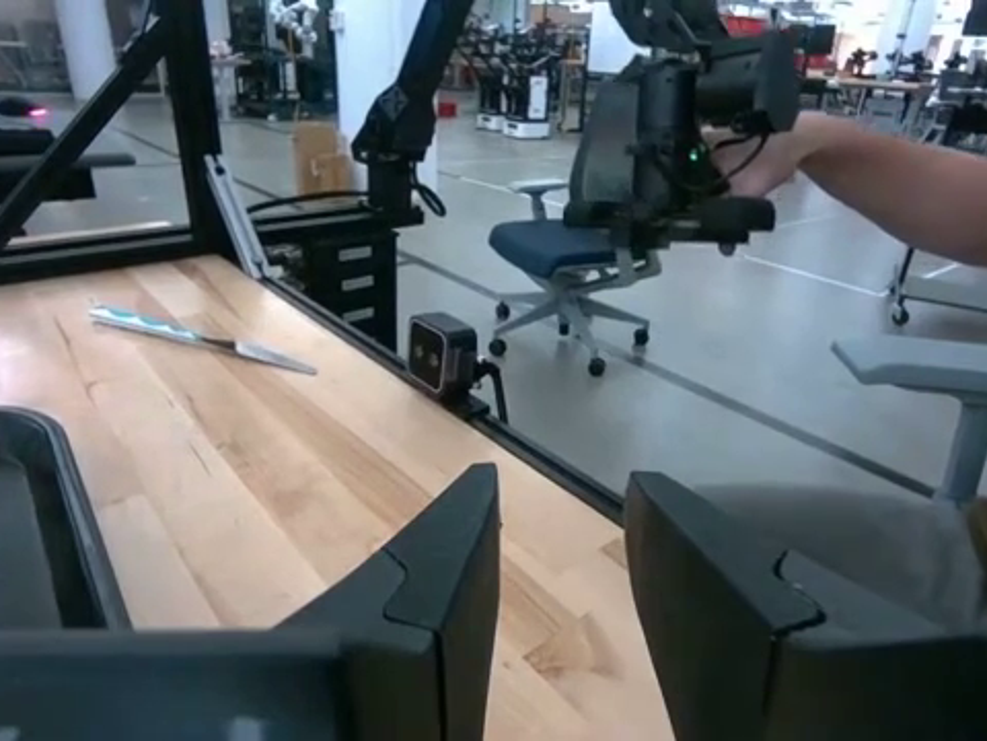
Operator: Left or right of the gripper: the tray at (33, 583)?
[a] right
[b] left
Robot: b
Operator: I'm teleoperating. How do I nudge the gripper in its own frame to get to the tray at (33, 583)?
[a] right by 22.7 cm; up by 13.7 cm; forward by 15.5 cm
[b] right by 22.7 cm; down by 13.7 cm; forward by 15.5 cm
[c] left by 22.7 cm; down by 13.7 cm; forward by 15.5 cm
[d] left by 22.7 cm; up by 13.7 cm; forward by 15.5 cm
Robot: c
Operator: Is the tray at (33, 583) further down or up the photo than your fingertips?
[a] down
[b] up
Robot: a
